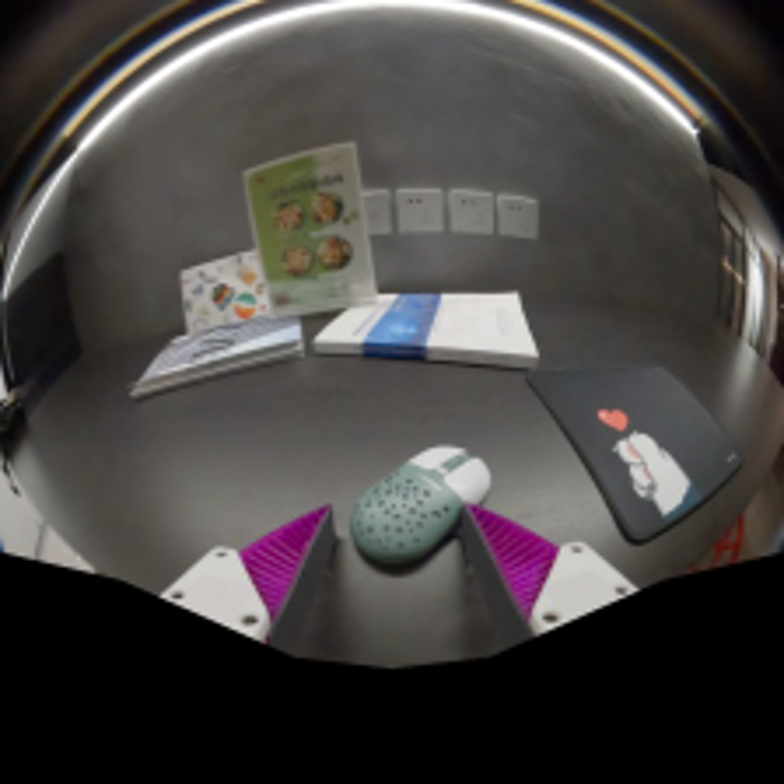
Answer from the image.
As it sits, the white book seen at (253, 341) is 24 millimetres tall.
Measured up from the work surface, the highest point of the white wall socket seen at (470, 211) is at 230 millimetres.
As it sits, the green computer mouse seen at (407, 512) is 40 millimetres tall.
